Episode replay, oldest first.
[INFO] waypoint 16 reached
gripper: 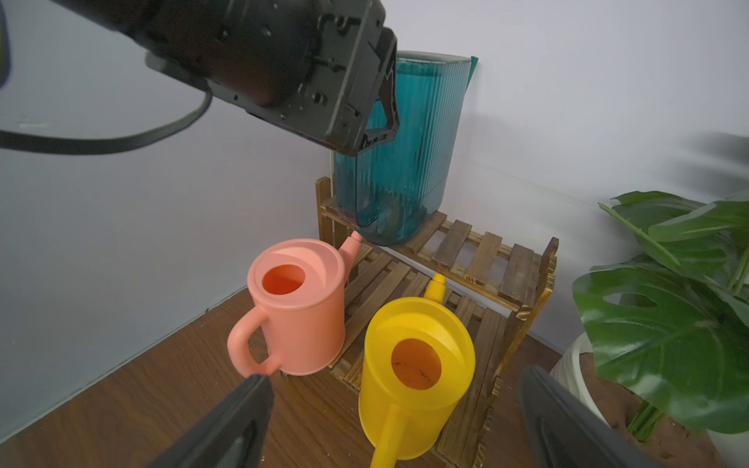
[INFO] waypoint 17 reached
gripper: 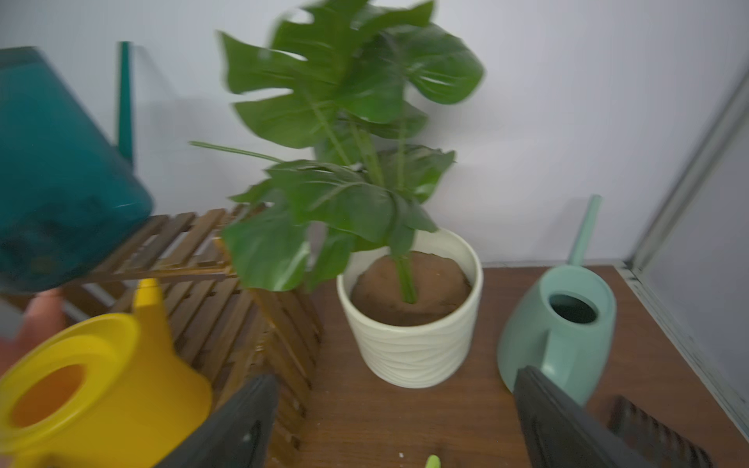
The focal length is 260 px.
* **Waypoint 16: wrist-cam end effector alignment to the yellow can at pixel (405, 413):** Right by 14 mm, down by 104 mm
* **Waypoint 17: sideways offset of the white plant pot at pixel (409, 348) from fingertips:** Right by 30 mm
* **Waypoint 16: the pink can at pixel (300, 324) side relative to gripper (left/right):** Left
